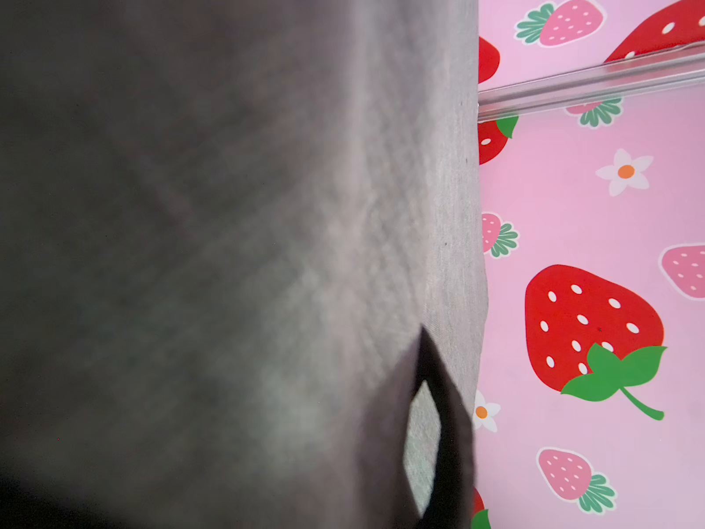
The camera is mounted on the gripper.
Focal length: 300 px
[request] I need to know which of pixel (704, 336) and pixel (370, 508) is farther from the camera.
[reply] pixel (704, 336)
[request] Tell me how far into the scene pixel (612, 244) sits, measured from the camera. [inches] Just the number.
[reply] 15.8
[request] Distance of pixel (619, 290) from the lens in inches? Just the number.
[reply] 15.4
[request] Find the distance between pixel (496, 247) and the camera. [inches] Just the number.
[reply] 18.9
